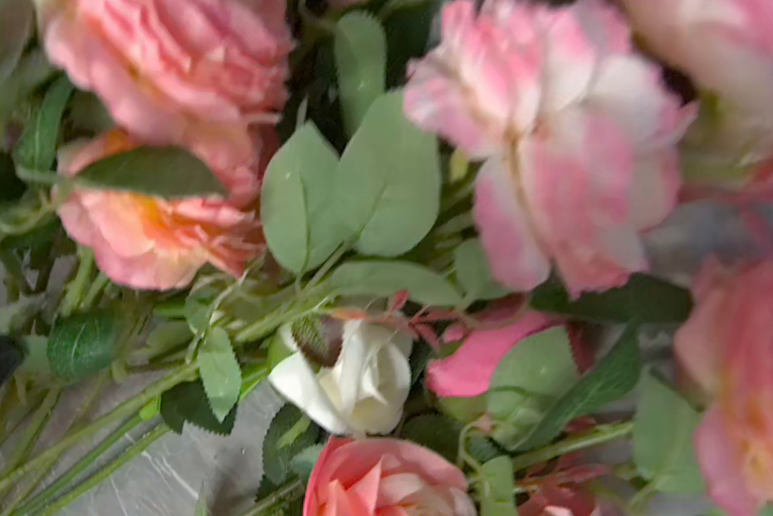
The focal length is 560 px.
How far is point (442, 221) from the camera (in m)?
0.16
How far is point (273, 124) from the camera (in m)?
0.16
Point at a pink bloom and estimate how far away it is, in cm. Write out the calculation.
Pixel: (536, 89)
Edge pixels: (485, 0), (632, 272)
Apparent span = √((632 − 485)² + (272 − 0)²) = 309 px
Physical span ≈ 6.4 cm
Depth = focal length × physical span / apparent span = 560 × 6.4 / 309 = 11.6 cm
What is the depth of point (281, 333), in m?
0.21
